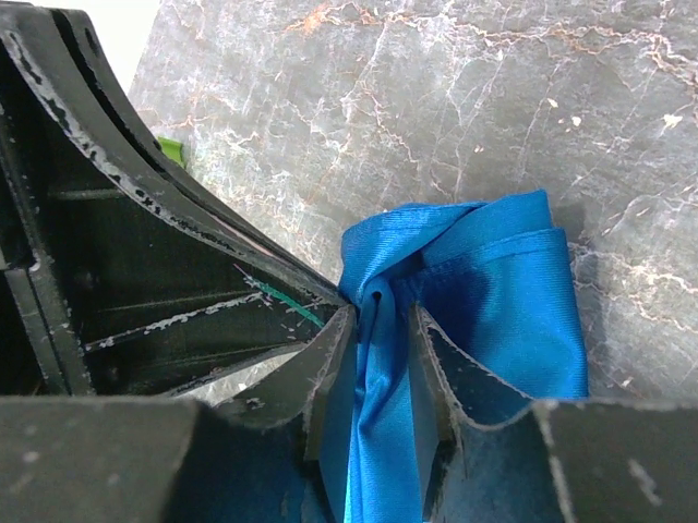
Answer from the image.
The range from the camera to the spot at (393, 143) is 20 cm.
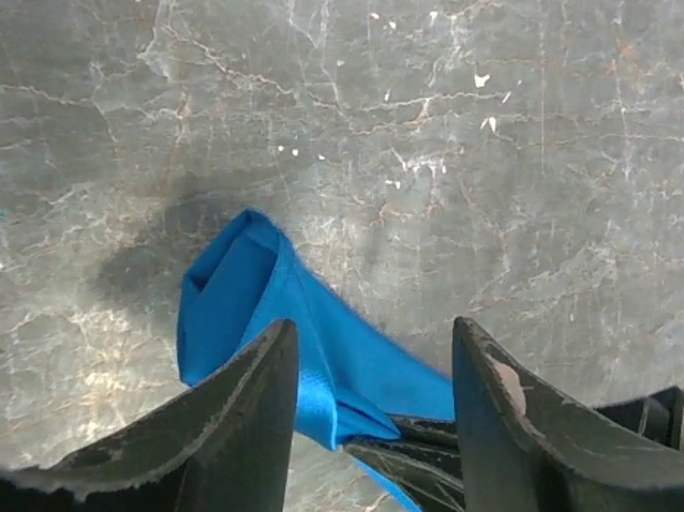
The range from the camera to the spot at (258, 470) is 10 cm.
